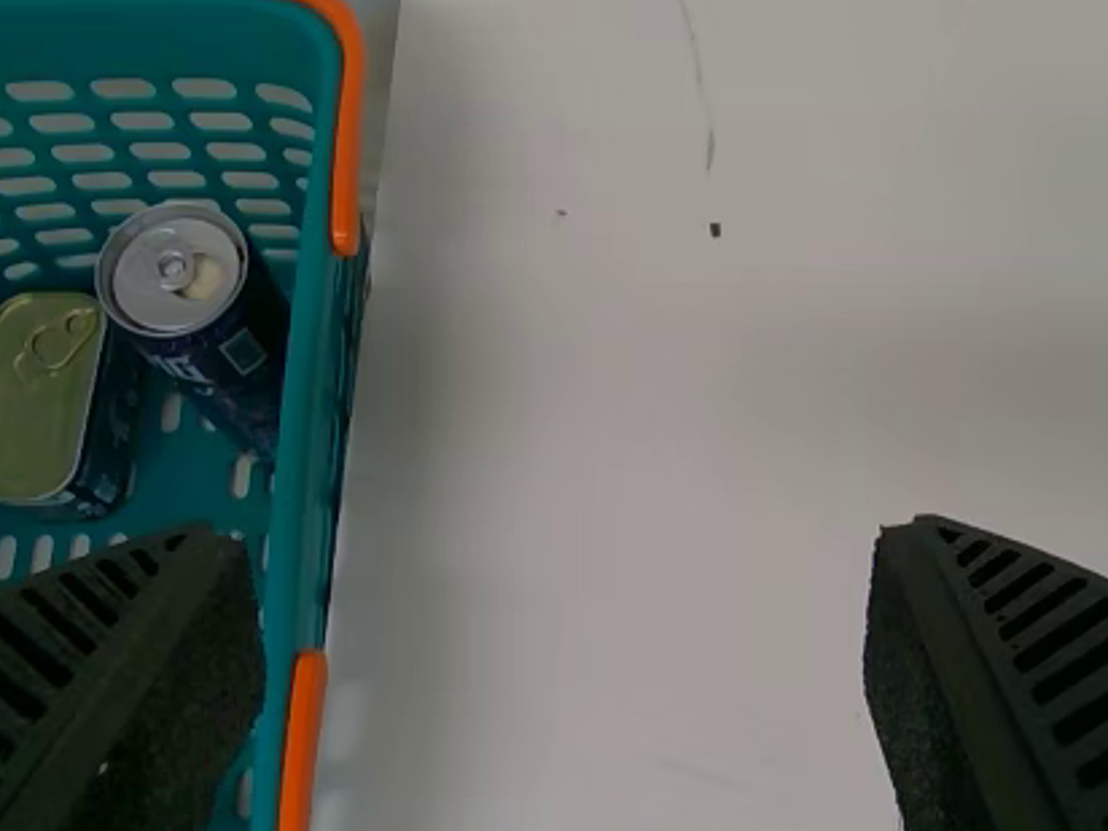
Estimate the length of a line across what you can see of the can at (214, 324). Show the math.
True size ≈ 5.1 cm
Edge pixels: (167, 372), (267, 271)
Size in the image = sqrt((267 - 167)^2 + (372 - 271)^2) = 142 px
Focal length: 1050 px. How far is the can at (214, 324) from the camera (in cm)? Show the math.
Distance = focal length * true size / size in the image = 1050 * 5.1 / 142 = 37.7 cm
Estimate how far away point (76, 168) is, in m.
0.458
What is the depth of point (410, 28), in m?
0.423
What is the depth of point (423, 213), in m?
0.394
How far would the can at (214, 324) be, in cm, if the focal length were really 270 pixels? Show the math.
Distance = focal length * true size / size in the image = 270 * 5.1 / 142 = 9.7 cm
